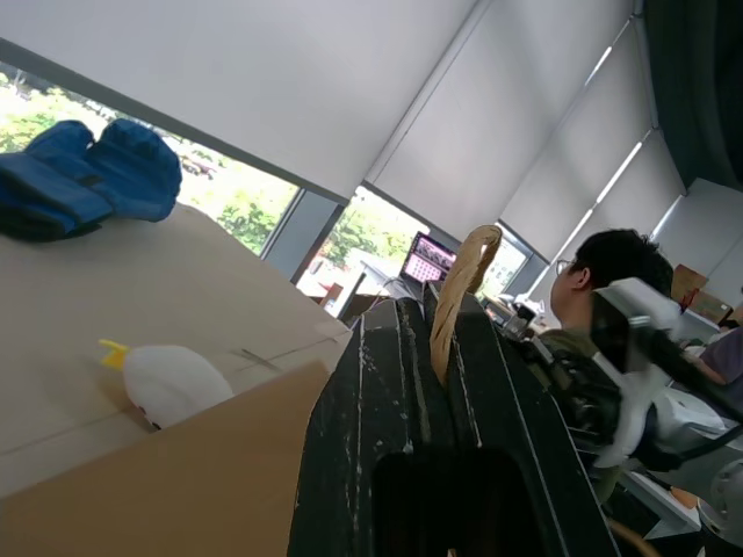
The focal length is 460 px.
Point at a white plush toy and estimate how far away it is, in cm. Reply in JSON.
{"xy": [171, 383], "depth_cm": 31.9}
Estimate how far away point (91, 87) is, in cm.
76.7
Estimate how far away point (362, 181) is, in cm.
166.7
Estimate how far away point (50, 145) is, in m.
0.549
